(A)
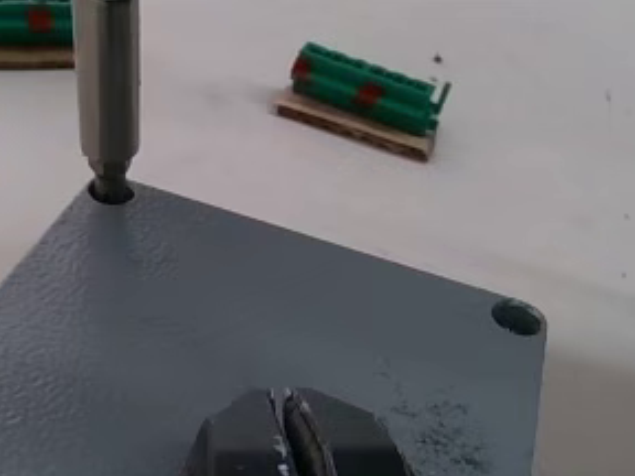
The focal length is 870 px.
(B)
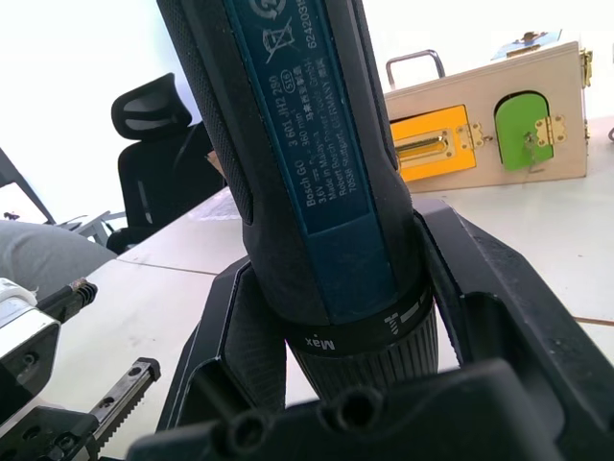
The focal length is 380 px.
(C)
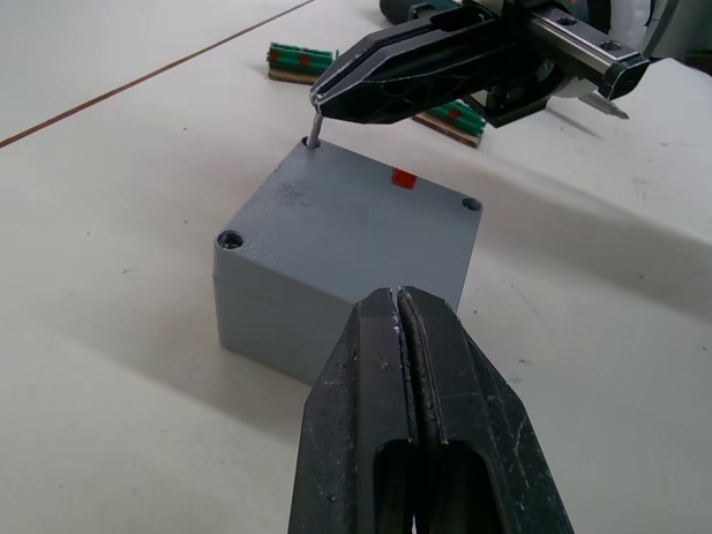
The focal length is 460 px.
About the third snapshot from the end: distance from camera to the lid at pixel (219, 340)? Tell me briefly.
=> About 120mm from the camera.
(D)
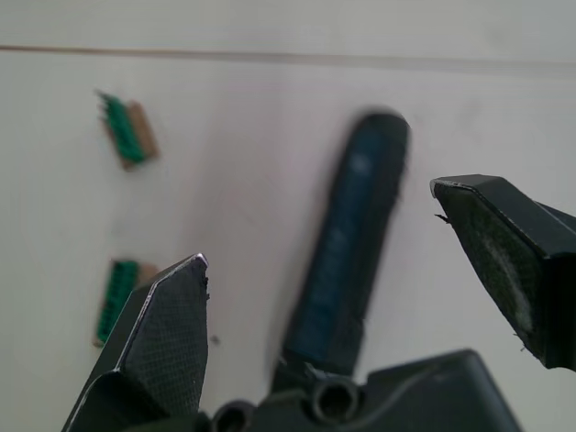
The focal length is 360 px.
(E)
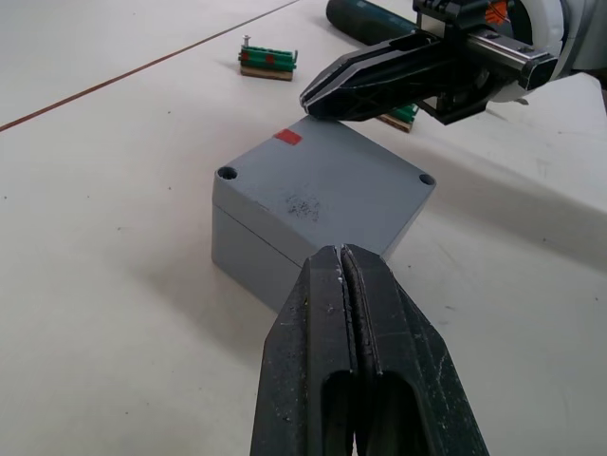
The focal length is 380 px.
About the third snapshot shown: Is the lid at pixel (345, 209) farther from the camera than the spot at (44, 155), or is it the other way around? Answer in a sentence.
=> The spot at (44, 155) is deeper.
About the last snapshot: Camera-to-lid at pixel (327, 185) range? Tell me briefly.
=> Close to 157mm.
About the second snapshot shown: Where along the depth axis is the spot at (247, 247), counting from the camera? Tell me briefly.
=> Around 76mm.
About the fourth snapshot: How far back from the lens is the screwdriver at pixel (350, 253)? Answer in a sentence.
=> That's 176mm.
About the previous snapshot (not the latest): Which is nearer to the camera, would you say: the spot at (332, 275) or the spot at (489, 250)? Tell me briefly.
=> The spot at (489, 250).
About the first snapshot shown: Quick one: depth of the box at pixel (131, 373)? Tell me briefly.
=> 113mm, roughly.
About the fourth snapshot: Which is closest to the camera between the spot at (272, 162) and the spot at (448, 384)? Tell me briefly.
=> The spot at (448, 384).
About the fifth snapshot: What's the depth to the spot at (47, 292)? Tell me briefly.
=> Depth: 157mm.
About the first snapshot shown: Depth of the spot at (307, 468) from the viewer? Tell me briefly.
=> Somewhere near 82mm.
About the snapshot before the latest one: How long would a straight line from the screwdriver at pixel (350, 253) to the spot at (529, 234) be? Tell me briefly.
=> 115mm or so.
